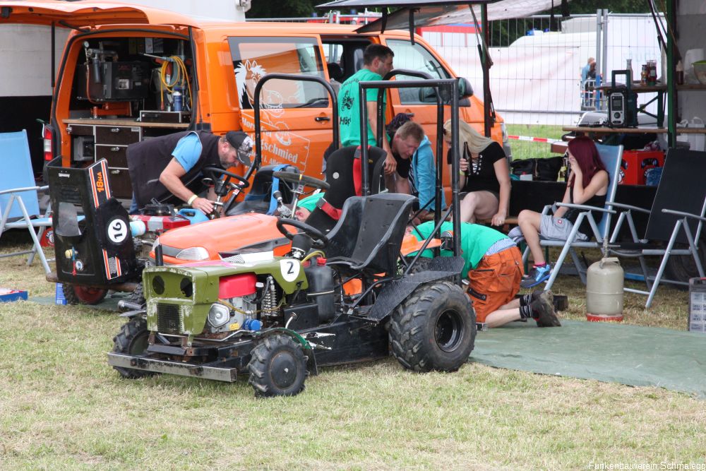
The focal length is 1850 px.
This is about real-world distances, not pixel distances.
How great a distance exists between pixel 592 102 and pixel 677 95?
14.5 metres

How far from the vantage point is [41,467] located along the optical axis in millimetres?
7487

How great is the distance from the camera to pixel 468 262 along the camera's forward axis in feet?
39.6

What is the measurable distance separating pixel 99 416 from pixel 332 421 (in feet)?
3.69

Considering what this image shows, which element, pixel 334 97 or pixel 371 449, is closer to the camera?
pixel 371 449

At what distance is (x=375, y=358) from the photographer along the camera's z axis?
34.0ft

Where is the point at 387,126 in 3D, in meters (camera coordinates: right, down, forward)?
(0.32, -1.00, 16.97)

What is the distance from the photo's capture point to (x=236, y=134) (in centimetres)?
1362

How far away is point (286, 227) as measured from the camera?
11691 millimetres

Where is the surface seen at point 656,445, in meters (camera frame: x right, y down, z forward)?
(1.30, 0.90, 7.91)

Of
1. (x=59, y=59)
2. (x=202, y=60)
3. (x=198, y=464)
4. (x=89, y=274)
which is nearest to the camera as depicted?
(x=198, y=464)

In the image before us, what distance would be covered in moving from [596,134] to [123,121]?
5.19 meters

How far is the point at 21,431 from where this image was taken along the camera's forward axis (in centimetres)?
834

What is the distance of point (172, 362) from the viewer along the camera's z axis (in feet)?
29.9

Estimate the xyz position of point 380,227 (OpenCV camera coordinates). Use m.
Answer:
(0.15, -0.05, 10.44)

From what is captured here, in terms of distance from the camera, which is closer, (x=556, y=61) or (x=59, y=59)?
(x=59, y=59)

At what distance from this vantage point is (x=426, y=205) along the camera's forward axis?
12989 millimetres

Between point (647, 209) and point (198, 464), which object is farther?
point (647, 209)

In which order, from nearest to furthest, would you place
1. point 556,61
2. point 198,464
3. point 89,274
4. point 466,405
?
point 198,464 < point 466,405 < point 89,274 < point 556,61

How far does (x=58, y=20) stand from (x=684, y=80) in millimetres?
5807

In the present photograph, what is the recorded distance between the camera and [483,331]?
12234 millimetres

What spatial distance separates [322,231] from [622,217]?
365cm

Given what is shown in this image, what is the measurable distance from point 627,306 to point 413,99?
4877mm
